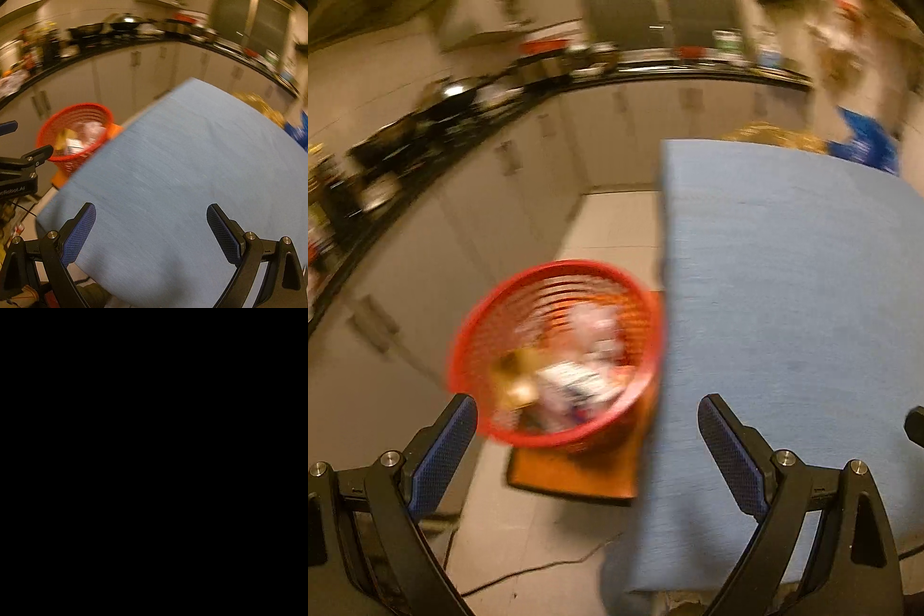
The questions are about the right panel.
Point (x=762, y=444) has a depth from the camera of 7.5 centimeters.
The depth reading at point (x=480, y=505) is 74.8 centimeters.
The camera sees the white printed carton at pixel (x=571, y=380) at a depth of 26.2 centimeters.
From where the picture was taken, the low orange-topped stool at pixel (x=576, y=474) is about 33.1 centimeters away.
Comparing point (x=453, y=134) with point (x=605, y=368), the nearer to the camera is point (x=605, y=368).
